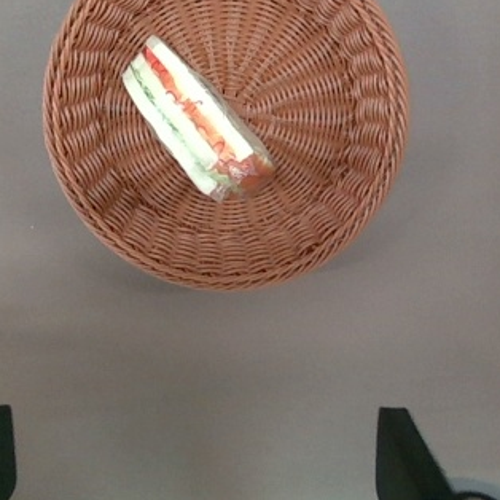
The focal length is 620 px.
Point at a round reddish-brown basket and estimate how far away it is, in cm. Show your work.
Pixel: (339, 177)
Edges: (43, 105), (408, 105)
Apparent size = 408 - 43 = 365 px
Actual size: about 28.9 cm
Depth = focal length * actual size / apparent size = 620 * 28.9 / 365 = 49.1 cm
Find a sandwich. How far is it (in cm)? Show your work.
Pixel: (199, 118)
Edges: (166, 145), (219, 97)
Apparent size = sqrt((219 - 166)^2 + (145 - 97)^2) = 72 px
Actual size: about 5.3 cm
Depth = focal length * actual size / apparent size = 620 * 5.3 / 72 = 45.6 cm
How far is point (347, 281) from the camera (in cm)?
59.1
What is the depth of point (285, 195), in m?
0.553
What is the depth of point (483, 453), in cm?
64.6
